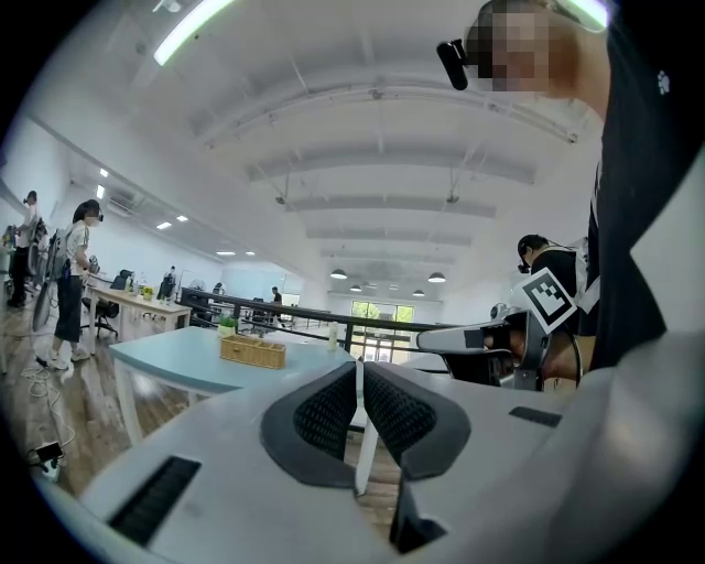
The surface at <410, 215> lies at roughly 13.2 ft from the camera.
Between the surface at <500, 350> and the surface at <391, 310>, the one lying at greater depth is the surface at <391, 310>.
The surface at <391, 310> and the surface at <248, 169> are 19.9 ft apart.
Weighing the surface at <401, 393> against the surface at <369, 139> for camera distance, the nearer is the surface at <401, 393>.
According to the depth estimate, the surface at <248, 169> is 8.9 ft from the camera.
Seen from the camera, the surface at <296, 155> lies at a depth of 8.2 ft.
